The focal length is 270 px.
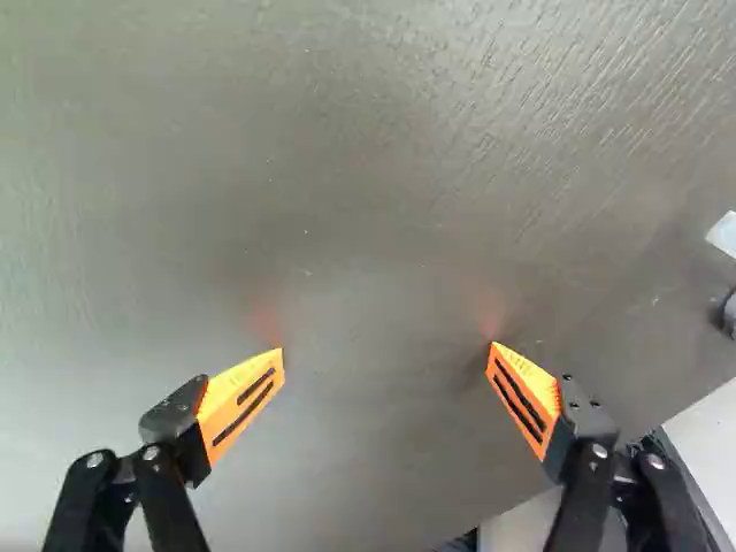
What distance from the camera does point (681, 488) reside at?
0.088m

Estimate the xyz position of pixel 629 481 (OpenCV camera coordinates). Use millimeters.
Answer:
(92, 71, 97)

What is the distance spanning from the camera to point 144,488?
8.7 cm

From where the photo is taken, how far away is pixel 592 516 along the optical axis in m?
0.080

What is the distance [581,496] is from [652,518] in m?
0.024

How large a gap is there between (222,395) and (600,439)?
0.162m

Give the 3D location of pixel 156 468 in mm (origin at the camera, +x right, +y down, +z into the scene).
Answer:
(-77, 63, 94)

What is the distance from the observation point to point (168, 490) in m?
0.088

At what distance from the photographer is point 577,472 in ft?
0.313

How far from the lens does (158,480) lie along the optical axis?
91 millimetres

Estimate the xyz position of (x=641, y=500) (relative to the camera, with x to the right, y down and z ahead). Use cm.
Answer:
(9.3, 7.6, 9.3)

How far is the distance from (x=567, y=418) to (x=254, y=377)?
0.500ft

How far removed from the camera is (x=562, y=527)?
0.079 metres

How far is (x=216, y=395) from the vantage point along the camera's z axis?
0.412 feet

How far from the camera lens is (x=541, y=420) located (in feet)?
0.408
